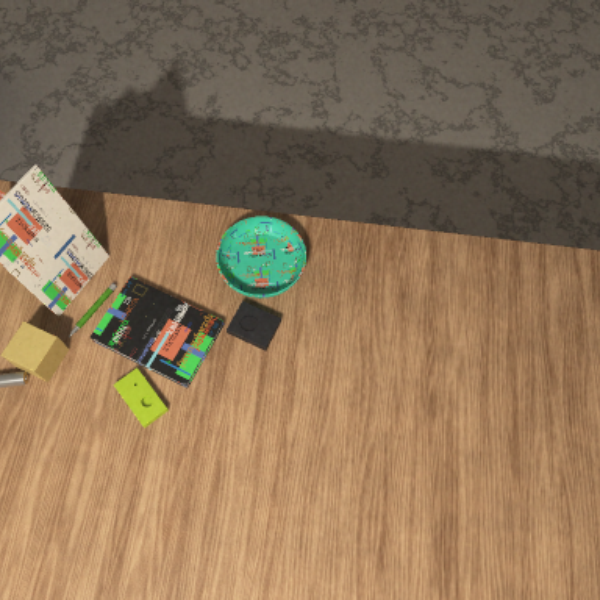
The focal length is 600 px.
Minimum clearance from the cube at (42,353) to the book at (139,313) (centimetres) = 3.7cm
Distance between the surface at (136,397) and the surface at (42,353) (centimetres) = 15.1cm
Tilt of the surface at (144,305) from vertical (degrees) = 90°
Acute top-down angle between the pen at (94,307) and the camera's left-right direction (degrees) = 56°
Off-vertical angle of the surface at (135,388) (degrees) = 90°
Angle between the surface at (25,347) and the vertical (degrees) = 90°
